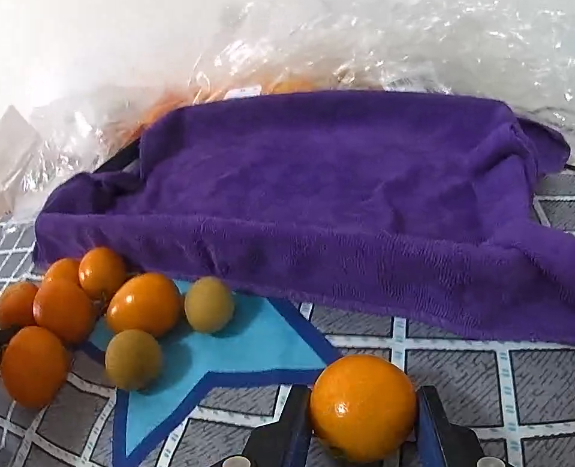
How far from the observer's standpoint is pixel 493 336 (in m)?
0.126

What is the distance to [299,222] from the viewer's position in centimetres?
21.1

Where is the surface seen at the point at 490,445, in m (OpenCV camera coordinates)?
(0.065, 0.069, 0.093)

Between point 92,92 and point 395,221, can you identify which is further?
point 92,92

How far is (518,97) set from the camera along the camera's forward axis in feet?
1.002

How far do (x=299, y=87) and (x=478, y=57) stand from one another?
0.607ft

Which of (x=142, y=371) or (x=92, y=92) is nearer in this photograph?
(x=142, y=371)

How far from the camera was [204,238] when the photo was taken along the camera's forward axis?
0.568 ft

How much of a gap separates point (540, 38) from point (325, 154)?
9.74 inches

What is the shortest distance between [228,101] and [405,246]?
0.292 m

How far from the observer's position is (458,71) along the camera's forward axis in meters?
0.311

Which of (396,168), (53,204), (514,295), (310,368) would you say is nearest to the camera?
(514,295)

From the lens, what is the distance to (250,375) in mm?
143

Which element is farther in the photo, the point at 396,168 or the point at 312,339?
the point at 396,168

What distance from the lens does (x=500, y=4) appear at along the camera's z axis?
10.75 inches

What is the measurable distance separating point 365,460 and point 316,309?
0.259ft

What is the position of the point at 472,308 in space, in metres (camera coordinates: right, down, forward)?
(0.070, 0.027, 0.127)

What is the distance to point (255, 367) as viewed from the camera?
0.479ft

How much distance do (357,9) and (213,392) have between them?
0.407 m

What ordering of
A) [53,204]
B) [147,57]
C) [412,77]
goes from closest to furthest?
[53,204], [412,77], [147,57]

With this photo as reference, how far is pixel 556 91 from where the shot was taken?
0.288 m

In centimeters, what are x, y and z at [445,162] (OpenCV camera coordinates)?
(10.6, -5.3, 23.7)

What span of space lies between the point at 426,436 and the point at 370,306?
7.2 centimetres
